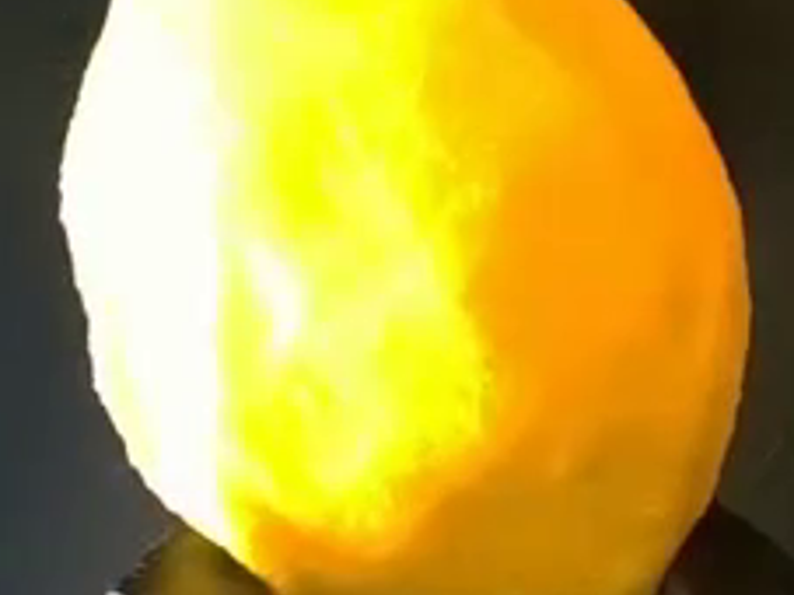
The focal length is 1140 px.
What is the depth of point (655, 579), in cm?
8.0
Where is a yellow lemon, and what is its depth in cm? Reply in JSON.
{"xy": [400, 253], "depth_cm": 7.2}
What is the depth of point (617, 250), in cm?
7.3
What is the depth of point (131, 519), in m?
0.164
